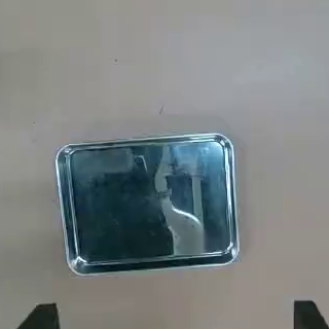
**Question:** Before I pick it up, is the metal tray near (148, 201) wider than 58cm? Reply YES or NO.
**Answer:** NO

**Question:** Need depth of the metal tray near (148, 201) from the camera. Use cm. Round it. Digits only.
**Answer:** 61

